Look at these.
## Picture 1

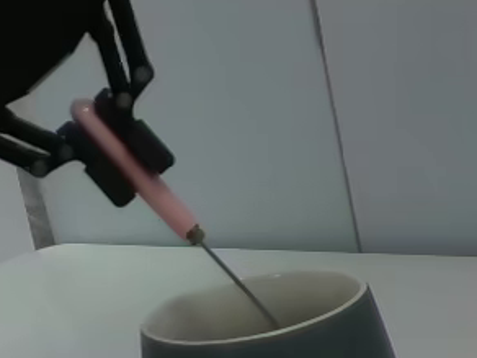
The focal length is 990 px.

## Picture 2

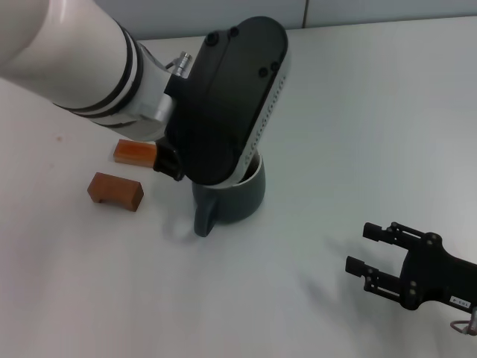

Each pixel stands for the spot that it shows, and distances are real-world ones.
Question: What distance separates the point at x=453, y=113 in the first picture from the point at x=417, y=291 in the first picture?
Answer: 118 mm

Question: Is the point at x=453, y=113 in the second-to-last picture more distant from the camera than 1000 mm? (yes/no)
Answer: no

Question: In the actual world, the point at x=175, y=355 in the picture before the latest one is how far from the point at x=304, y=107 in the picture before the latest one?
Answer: 443 mm

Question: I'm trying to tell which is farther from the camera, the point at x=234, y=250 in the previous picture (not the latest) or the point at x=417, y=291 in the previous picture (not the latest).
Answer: the point at x=234, y=250 in the previous picture (not the latest)

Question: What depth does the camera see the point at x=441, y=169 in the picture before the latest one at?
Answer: 670 mm

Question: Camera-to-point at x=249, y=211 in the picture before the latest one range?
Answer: 810 mm

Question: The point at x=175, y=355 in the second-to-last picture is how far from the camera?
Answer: 314 mm

